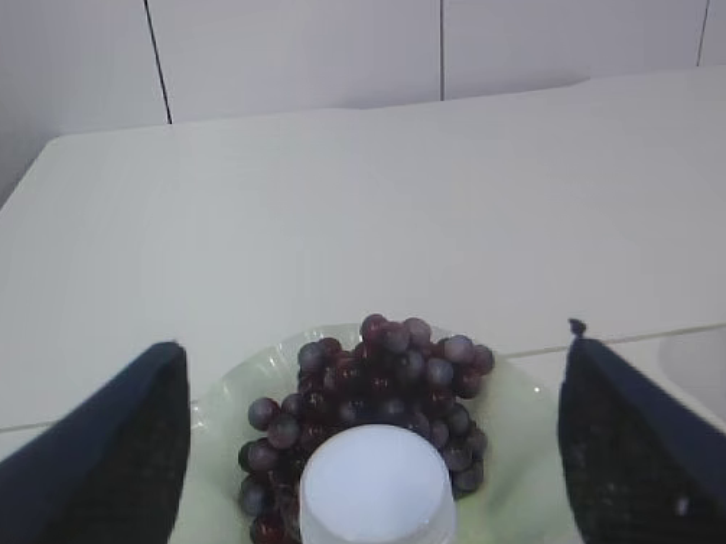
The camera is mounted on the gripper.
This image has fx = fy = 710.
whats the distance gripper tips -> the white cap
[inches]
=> 2.9 inches
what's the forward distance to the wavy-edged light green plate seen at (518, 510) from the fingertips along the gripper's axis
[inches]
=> 7.8 inches
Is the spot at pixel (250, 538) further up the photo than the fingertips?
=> No
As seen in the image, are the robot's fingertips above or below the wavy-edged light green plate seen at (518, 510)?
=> Above
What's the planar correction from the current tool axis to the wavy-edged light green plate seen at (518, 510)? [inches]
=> Right by 3.2 inches, down by 8.6 inches
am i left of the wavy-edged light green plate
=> Yes
